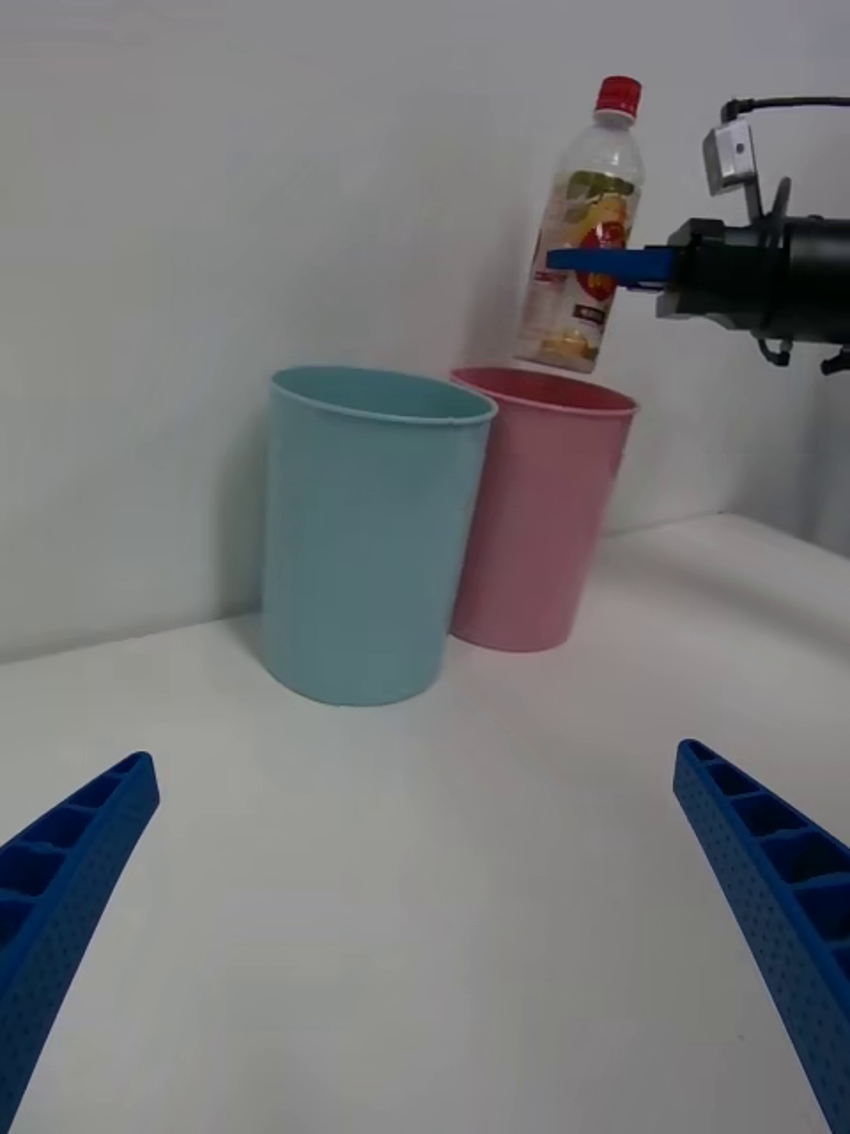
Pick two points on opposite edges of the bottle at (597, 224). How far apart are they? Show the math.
Actual span ≈ 6.3 cm
Opposite edges: (546, 212), (628, 232)
Span in the image = sqrt((628 - 546)^2 + (232 - 212)^2) = 84 px
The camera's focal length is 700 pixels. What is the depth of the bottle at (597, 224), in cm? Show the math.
Distance = focal length * actual span / span in the image = 700 * 6.3 / 84 = 52.5 cm
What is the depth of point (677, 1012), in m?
0.30
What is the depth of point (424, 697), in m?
0.51
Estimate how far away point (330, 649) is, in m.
0.47
